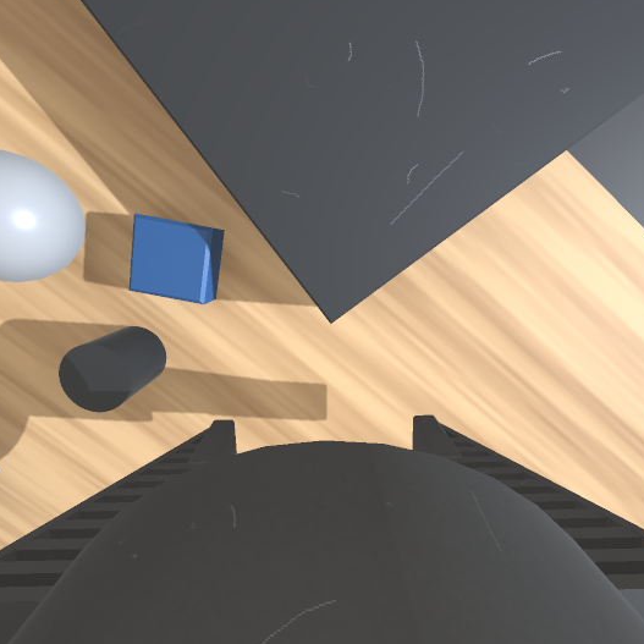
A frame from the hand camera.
How far is the spot at pixel (322, 163) located from the cylinder near (111, 368)? -> 91 millimeters
Estimate how far from the lens the ball near (23, 219) is. -> 100 millimeters
distance camera the cylinder near (111, 368) -> 115 millimeters
Tell me the distance from the viewpoint to the spot at pixel (320, 314). -> 137 millimeters
